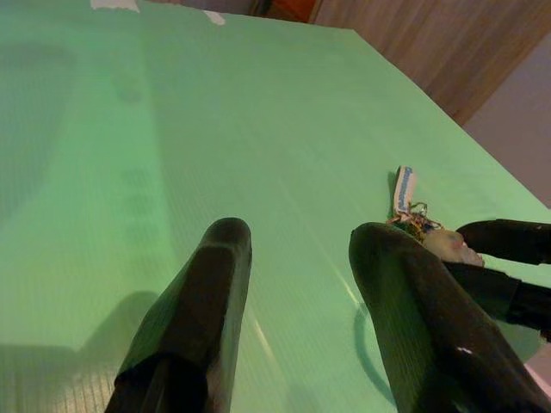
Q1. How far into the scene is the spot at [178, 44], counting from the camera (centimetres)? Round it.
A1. About 32 centimetres.

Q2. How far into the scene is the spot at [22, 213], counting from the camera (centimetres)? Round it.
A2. About 16 centimetres.

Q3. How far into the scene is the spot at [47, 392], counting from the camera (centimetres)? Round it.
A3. About 13 centimetres.

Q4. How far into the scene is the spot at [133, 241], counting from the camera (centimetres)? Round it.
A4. About 18 centimetres.

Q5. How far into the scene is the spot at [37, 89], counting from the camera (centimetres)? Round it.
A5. About 22 centimetres.

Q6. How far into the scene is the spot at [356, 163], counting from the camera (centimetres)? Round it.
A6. About 29 centimetres.

